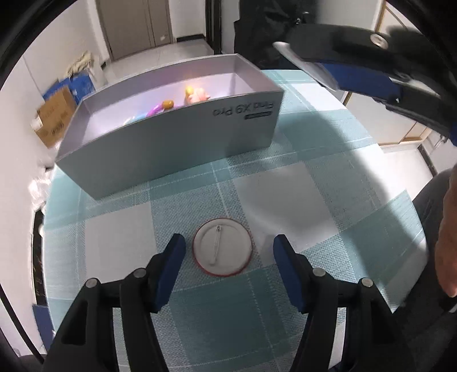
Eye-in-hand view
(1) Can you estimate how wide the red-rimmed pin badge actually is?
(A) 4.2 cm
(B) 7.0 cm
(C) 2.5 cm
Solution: A
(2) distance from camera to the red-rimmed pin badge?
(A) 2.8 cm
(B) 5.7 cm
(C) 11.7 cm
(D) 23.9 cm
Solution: C
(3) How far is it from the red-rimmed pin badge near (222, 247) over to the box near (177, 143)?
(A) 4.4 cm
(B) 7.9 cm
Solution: B
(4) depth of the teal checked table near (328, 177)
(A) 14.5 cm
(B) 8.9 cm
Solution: A
